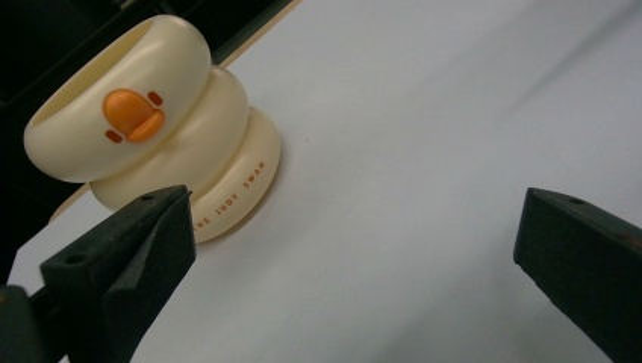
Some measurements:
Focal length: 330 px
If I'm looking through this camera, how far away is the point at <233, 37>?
156.5 centimeters
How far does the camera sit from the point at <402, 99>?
19.1 centimeters
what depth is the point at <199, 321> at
16.2 centimeters
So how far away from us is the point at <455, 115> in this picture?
16.3 centimeters
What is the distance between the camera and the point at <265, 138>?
19.0 centimeters
